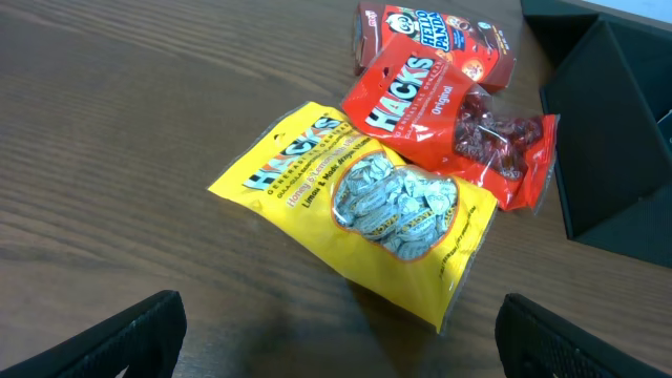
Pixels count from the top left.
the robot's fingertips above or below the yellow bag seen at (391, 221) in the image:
below
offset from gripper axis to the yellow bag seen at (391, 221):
right 3 cm, down 3 cm
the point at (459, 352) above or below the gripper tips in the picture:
below
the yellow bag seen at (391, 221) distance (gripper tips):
10 cm
